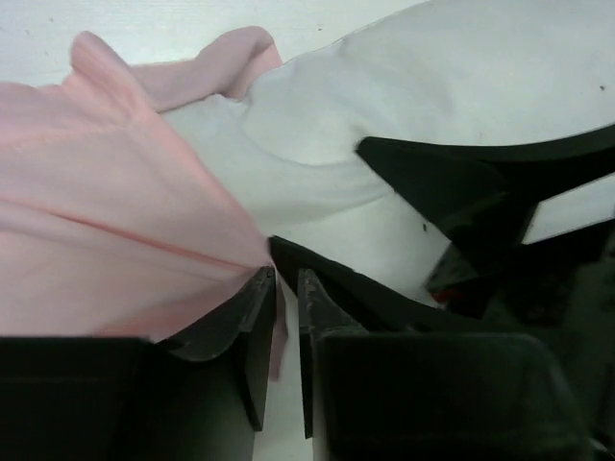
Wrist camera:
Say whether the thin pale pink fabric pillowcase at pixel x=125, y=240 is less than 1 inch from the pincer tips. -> no
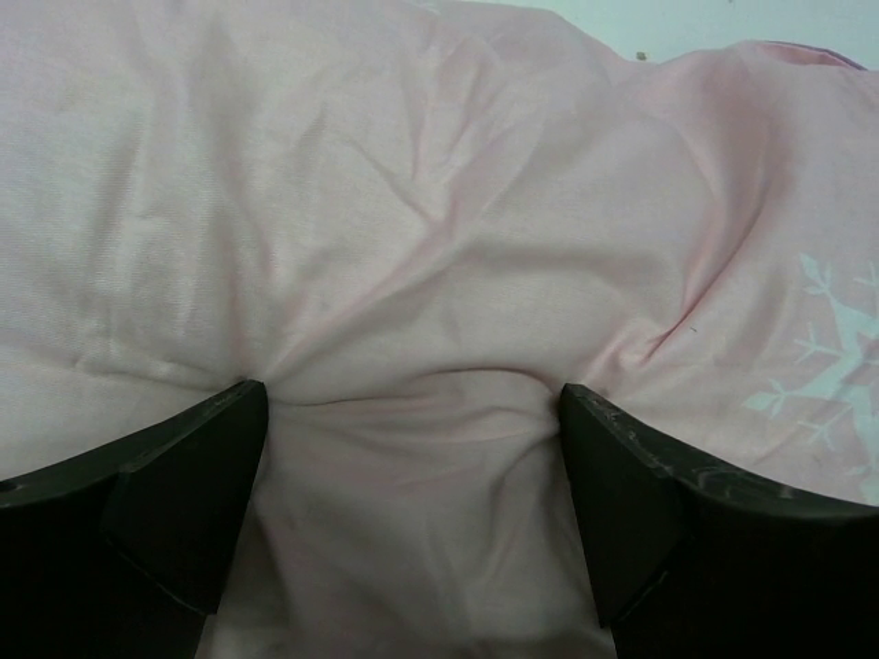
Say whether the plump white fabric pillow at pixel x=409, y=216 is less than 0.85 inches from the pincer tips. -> no
